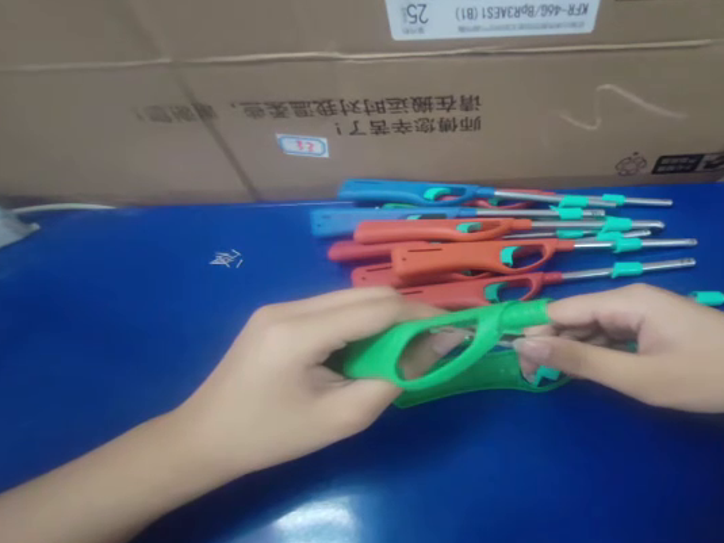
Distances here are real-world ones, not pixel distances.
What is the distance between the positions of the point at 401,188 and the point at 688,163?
0.962ft

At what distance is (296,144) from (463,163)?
0.510ft

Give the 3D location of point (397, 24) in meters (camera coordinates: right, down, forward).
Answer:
(0.025, -0.227, 0.303)

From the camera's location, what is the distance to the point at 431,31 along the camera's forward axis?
302 mm

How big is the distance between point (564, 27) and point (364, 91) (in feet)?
0.528

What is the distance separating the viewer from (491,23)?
11.34 inches

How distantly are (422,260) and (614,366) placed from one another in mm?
188

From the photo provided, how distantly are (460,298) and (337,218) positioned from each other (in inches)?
6.23

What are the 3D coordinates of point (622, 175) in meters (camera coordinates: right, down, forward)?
(0.267, -0.133, 0.401)

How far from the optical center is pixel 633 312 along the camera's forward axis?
172mm

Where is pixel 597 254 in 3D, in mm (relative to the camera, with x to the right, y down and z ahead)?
(201, -19, 340)

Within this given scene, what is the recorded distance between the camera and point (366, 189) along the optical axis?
425 mm

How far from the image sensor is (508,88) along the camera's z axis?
0.333m

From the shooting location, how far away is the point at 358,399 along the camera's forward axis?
184 millimetres

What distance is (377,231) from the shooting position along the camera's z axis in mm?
365

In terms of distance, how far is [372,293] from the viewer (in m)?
0.202

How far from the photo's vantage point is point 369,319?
0.184 metres
